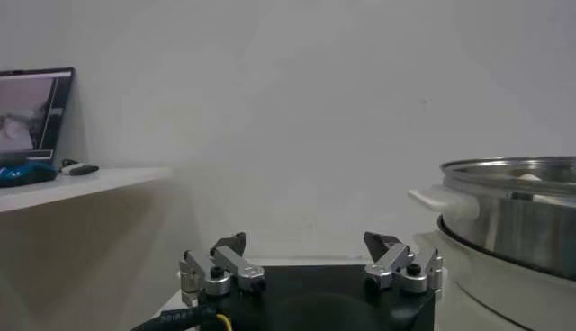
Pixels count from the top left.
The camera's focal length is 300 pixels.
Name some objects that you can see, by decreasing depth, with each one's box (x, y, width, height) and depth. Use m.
1. small black white device: [0, 67, 75, 98]; 0.669 m
2. small black white device: [59, 159, 40, 17]; 0.543 m
3. blue computer mouse: [0, 161, 58, 26]; 0.405 m
4. stainless steel steamer pot: [410, 157, 166, 124]; 0.238 m

